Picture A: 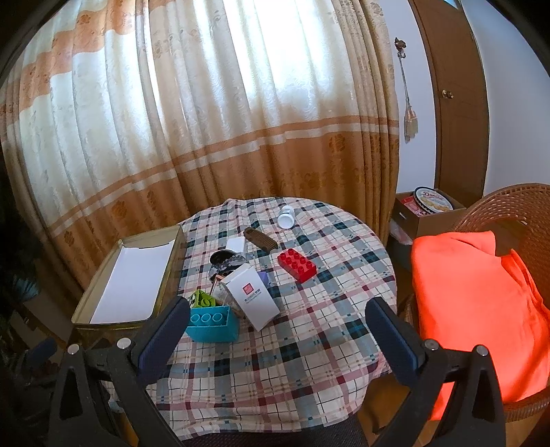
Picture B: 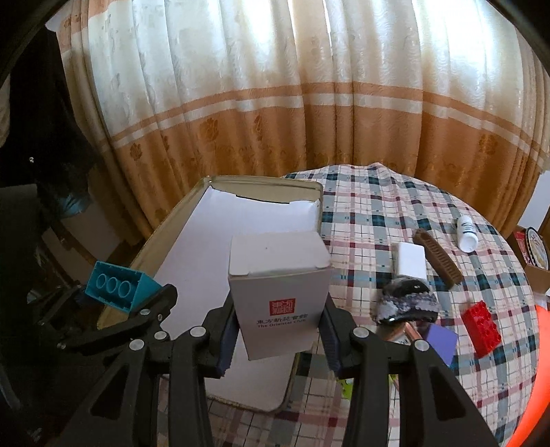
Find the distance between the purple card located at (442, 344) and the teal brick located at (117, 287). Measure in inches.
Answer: 11.1 inches
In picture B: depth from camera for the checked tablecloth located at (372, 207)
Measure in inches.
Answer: 12.3 inches
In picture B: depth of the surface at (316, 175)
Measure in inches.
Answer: 15.4 inches
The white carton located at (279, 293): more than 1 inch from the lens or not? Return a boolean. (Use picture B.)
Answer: True
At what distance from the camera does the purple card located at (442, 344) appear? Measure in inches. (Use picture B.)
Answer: 5.3 inches
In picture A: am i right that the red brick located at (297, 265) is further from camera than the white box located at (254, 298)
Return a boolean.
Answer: True
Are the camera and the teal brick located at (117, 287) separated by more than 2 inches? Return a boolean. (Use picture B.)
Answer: True
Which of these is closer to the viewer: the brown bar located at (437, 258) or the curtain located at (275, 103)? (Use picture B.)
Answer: The brown bar
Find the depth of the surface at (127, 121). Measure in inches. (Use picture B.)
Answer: 23.9 inches
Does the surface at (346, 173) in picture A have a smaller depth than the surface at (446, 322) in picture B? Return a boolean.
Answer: False
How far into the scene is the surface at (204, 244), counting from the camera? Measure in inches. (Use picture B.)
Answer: 10.8 inches
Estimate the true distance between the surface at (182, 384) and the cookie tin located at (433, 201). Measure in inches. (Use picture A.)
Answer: 47.9 inches
